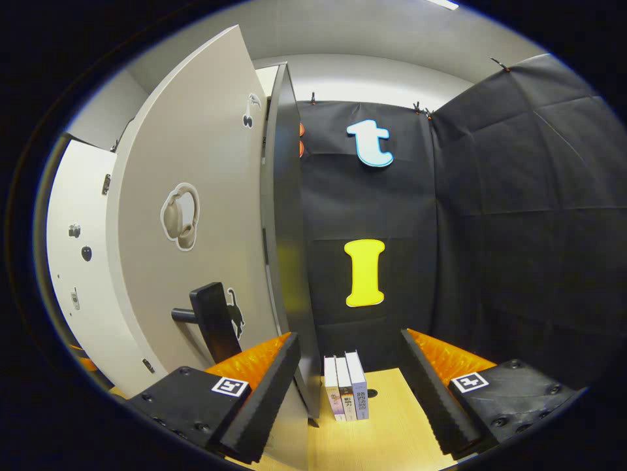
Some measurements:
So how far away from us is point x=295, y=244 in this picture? 46.3 centimeters
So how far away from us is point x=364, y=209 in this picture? 80.2 centimeters
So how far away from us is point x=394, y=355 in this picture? 77.8 centimeters
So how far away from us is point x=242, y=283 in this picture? 23.2 centimeters
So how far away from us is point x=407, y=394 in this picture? 45.8 centimeters
